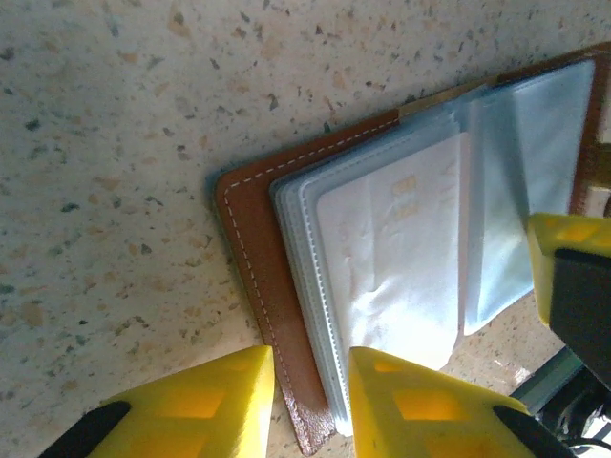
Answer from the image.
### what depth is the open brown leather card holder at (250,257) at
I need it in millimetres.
93 mm

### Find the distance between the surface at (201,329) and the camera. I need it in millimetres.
97 mm

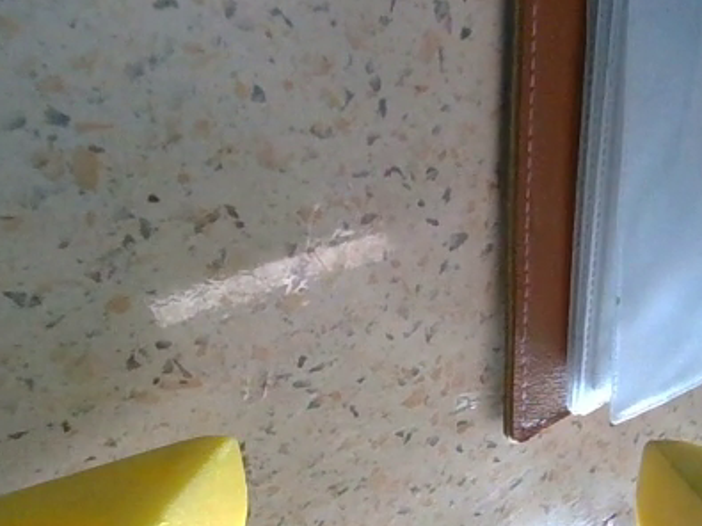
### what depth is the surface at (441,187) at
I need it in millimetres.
121 mm

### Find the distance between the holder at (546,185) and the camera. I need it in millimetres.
125 mm

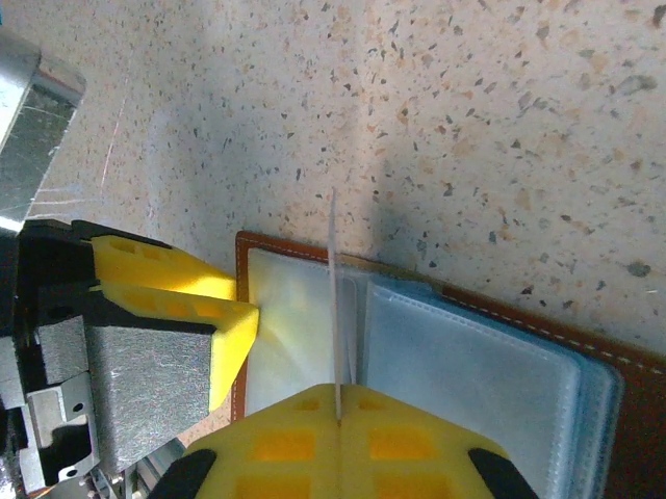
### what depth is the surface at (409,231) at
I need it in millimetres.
119 mm

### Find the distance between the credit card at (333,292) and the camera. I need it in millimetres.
128 mm

